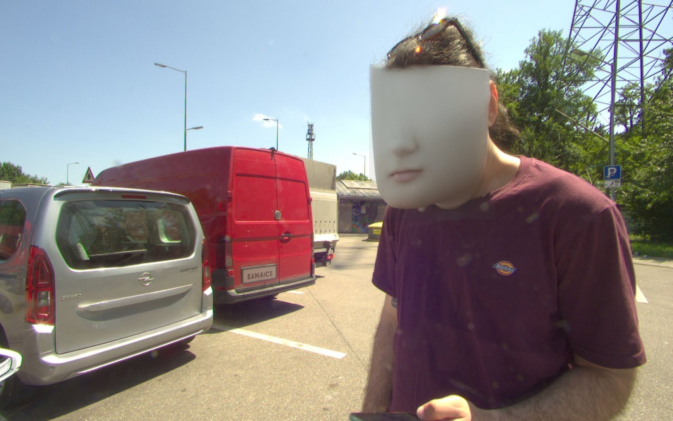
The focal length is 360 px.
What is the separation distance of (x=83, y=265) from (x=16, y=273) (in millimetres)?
406

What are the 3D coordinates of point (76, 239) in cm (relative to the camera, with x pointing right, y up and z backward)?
(-242, -24, -281)

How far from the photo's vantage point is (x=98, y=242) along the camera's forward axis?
2.85 meters

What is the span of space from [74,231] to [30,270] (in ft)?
1.52

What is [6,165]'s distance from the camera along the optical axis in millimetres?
61478

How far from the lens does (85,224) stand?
9.87 feet

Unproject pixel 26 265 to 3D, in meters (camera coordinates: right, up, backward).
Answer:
(-2.47, -0.38, -2.40)

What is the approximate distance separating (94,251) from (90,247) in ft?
0.17

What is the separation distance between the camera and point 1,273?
2.59 meters

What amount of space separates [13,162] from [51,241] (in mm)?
89280

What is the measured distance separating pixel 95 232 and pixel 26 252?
2.04 feet

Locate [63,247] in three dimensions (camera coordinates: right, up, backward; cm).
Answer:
(-232, -27, -256)

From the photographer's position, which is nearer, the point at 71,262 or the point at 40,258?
the point at 40,258

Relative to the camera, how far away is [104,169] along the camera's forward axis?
6.85m

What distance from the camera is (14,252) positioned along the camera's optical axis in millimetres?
2980

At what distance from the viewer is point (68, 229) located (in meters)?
2.66

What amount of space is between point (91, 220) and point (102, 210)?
0.17 metres

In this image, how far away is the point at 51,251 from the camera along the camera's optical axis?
8.40 feet

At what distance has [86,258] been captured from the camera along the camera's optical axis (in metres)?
2.83
